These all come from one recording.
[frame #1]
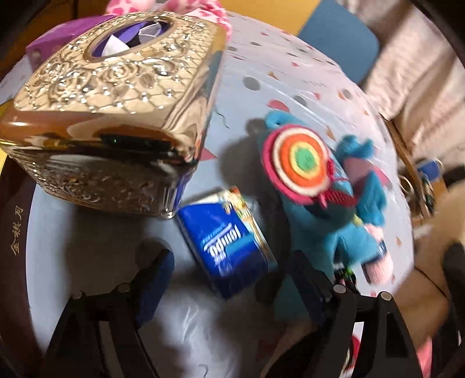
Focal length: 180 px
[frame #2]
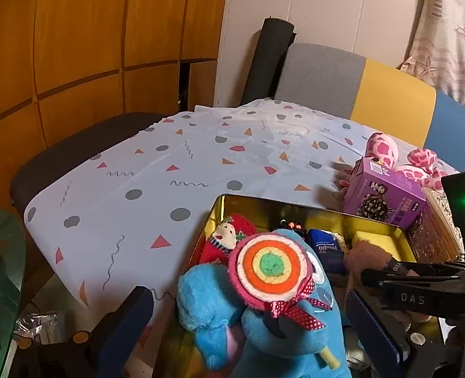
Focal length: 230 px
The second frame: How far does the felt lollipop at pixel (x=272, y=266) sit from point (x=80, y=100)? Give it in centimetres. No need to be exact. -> 84
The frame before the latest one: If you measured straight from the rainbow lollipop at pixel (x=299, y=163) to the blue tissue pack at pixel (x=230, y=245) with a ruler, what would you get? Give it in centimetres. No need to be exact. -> 8
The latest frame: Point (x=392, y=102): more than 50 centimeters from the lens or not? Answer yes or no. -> Yes
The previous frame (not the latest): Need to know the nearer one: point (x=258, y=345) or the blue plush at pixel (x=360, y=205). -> point (x=258, y=345)
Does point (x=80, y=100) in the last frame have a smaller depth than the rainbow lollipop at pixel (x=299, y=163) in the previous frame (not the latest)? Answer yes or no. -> No
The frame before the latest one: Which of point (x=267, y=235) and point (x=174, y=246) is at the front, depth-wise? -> point (x=174, y=246)
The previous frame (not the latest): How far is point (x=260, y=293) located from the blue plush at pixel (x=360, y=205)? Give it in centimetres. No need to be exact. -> 14
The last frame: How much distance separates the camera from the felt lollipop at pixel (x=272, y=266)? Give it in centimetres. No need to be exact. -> 15
